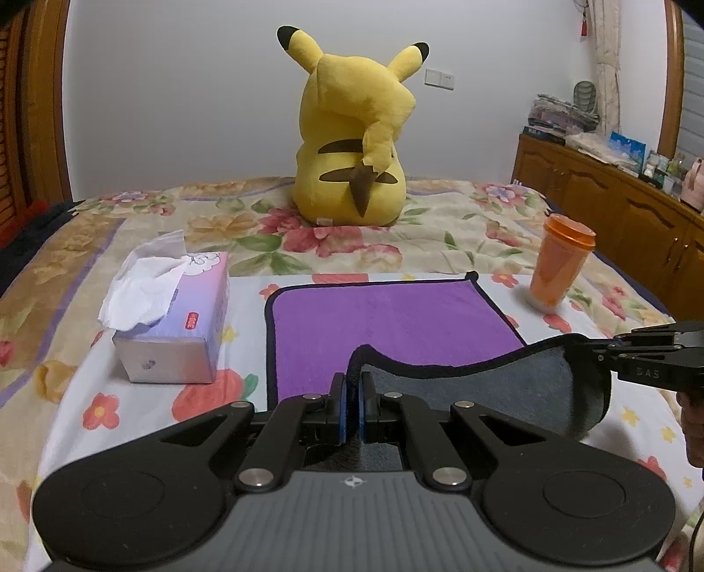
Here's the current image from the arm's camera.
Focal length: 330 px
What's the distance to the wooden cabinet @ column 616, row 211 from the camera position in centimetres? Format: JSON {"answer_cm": 106.8}
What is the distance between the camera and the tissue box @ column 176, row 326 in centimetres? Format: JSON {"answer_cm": 24.4}
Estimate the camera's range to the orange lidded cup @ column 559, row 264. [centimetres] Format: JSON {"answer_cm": 38.4}
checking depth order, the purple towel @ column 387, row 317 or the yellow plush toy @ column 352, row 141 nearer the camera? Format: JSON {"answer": "purple towel"}
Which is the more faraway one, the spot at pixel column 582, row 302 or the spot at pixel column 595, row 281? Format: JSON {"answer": "spot at pixel column 595, row 281"}
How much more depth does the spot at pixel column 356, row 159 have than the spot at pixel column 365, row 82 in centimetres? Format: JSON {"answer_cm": 8.9}
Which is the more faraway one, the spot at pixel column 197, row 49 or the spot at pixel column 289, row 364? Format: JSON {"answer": "spot at pixel column 197, row 49"}
